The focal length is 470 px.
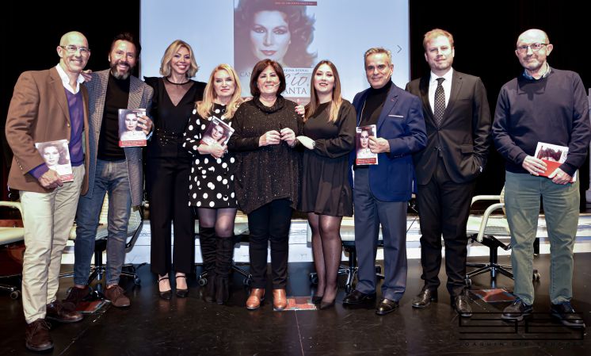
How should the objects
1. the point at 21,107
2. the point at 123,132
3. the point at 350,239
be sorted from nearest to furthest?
the point at 21,107 < the point at 123,132 < the point at 350,239

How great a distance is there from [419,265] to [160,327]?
9.02 feet

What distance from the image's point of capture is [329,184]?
9.82ft

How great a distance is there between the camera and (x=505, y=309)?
295 centimetres

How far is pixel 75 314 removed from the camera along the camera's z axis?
2.91 m

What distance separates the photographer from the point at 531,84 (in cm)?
285

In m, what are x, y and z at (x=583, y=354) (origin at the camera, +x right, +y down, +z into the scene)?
(1.47, 0.90, 2.37)

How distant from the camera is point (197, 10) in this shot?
5.73 m

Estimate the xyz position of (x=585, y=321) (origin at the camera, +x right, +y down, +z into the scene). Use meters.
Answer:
(1.79, 0.89, 2.88)

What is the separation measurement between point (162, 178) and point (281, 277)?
1091mm

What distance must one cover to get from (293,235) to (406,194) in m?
2.14

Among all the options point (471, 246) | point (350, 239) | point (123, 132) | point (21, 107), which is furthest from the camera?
point (471, 246)

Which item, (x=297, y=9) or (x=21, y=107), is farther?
(x=297, y=9)

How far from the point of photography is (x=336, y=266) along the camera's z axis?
3117 mm

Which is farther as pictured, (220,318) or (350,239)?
(350,239)

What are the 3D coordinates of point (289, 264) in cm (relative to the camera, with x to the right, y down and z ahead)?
(-6, 88, 475)

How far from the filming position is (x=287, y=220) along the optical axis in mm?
3053

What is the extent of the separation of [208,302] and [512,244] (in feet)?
6.85

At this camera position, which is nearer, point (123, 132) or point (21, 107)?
point (21, 107)

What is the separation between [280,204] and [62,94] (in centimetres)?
145

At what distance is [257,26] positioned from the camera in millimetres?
5785

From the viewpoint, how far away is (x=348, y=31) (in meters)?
5.89

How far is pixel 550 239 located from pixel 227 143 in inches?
84.3
